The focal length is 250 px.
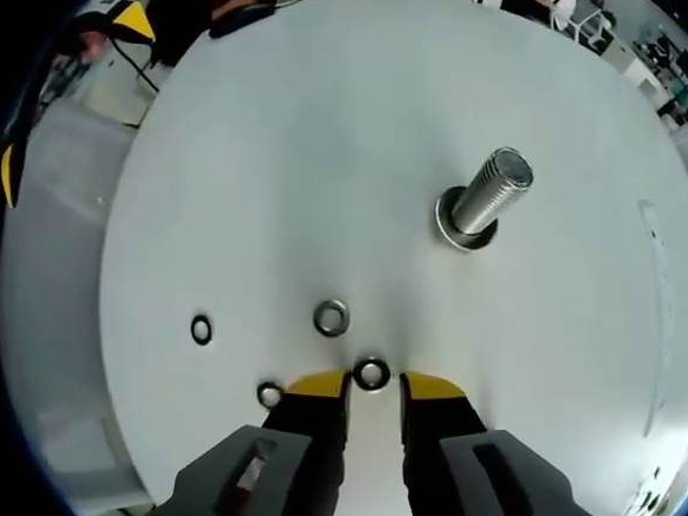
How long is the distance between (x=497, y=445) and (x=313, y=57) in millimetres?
293

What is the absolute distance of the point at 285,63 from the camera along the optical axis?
0.609ft

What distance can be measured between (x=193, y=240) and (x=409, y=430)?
163 millimetres

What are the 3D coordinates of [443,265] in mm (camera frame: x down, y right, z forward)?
(4, 54, 128)

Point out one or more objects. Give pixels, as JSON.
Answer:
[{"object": "ring", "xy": [332, 318]}]

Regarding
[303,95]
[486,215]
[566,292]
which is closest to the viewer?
[486,215]

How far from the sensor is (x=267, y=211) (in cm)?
14.6

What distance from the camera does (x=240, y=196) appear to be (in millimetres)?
151

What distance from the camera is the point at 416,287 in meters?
0.127

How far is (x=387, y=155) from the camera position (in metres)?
0.147

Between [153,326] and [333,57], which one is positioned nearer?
[153,326]

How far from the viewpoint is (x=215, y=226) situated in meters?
0.148

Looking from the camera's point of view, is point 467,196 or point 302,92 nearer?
point 467,196

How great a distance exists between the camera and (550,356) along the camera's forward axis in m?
0.107

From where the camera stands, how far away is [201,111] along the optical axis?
0.598 feet

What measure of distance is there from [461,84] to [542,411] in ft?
0.847

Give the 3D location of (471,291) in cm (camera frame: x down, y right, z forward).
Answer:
(1.8, 6.9, 12.3)

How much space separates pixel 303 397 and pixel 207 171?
0.543 feet
